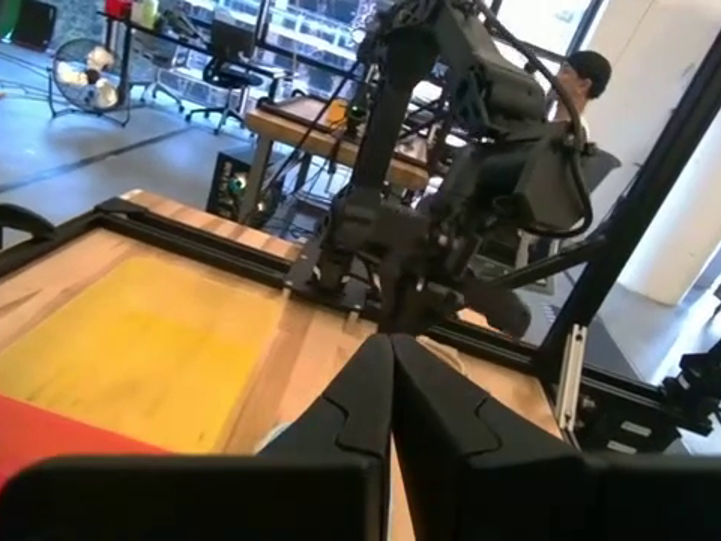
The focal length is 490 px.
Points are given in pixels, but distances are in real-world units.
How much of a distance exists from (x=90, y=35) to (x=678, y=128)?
5.120 m

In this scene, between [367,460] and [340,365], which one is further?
[340,365]

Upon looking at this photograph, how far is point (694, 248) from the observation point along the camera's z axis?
4.028 metres

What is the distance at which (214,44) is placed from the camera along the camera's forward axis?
4.332 m

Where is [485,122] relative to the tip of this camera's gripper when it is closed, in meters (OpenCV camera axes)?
(0.094, -0.140, 0.288)

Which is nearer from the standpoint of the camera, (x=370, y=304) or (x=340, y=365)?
(x=340, y=365)

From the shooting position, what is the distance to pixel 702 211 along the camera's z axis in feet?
12.931

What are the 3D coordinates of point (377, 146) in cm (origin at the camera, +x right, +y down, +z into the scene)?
(2.3, -16.8, 66.2)

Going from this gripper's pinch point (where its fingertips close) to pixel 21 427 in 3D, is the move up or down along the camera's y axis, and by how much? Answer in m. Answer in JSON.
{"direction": "down", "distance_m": 0.094}

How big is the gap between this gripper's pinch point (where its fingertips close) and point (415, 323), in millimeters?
334

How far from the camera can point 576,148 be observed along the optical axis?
14.31 inches

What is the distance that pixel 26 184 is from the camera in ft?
8.655

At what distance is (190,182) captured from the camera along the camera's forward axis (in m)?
3.450

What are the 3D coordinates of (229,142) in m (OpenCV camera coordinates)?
(-1.263, -1.229, 4.637)

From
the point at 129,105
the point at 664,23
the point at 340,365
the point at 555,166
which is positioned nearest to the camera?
the point at 555,166

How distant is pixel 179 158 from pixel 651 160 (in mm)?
3757

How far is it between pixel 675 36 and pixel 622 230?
4.310 m

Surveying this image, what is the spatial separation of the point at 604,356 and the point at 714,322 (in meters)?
2.136

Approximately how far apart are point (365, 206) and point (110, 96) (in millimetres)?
4301

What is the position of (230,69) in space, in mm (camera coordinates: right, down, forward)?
(-1202, -1849, 4460)

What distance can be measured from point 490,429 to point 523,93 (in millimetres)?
412

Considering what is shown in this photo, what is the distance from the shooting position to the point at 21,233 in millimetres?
642

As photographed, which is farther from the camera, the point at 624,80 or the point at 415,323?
the point at 624,80

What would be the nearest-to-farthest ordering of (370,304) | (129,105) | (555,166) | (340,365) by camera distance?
(555,166) → (340,365) → (370,304) → (129,105)

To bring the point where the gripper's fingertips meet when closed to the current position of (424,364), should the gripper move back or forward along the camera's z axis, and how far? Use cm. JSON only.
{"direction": "back", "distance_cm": 2.1}

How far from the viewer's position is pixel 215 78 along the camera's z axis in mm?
4469

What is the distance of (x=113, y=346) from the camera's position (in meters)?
0.516
